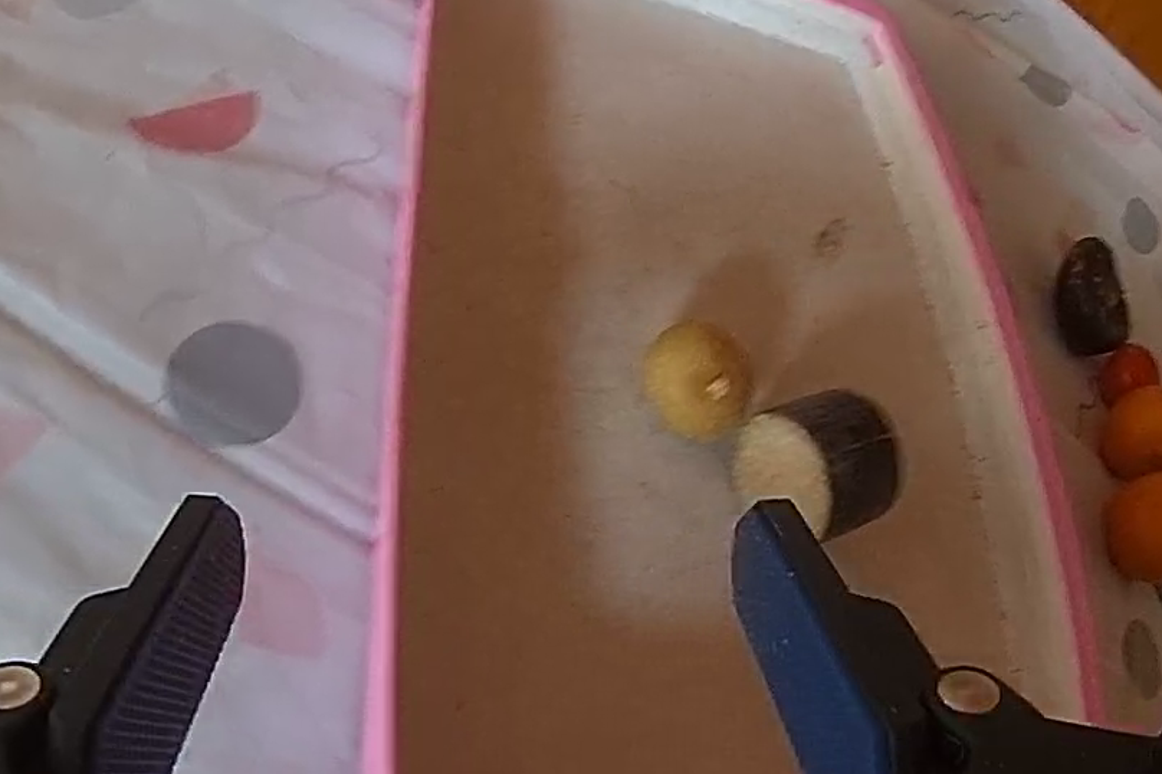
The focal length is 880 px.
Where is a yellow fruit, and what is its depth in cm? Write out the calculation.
Position in the image: (695, 366)
Edges: (697, 321), (697, 439)
Size in pixels = 439 − 321 = 118 px
Real size ≈ 2.8 cm
Distance = focal length × real size / size in pixels = 880 × 2.8 / 118 = 20.9 cm
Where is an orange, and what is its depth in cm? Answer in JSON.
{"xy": [1158, 521], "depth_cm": 23.2}
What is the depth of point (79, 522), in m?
0.16
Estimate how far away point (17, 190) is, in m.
0.20
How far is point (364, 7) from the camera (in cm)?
27.7
